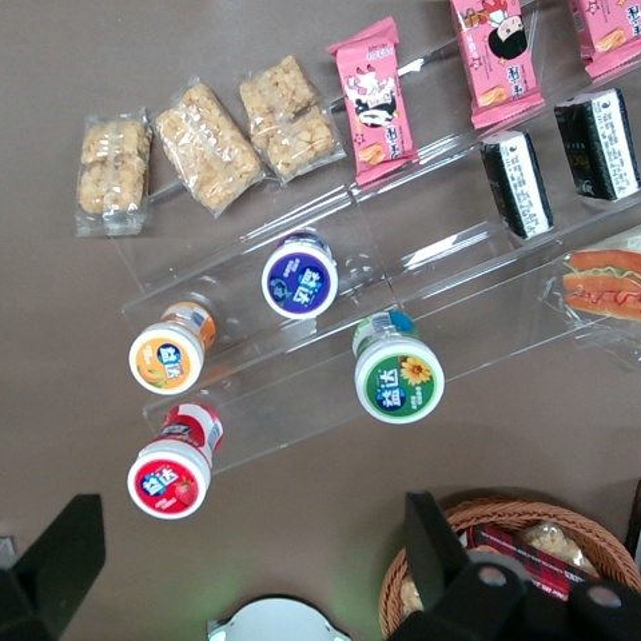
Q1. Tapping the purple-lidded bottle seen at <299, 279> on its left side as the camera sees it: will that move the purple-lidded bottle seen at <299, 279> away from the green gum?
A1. No.

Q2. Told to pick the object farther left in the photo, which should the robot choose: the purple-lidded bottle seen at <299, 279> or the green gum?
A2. The purple-lidded bottle.

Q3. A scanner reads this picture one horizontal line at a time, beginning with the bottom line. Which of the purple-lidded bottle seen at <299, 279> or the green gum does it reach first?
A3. The green gum.

